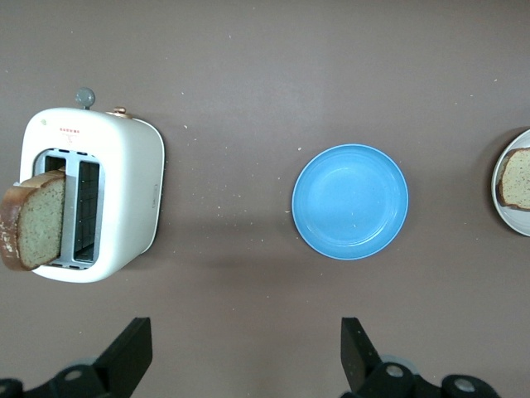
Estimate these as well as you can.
Prompt: Work out the vector from the gripper's fingertips to the bread slice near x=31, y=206, giving x, y, z in centimetres along the camera axes x forward, y left, z up.
Response: (17.8, 24.4, 5.8)

Prompt: Give the vector from the gripper fingertips to the toaster in centimetres, in the camera frame with x forward, y left, z up.
Response: (22.4, 18.2, 12.3)

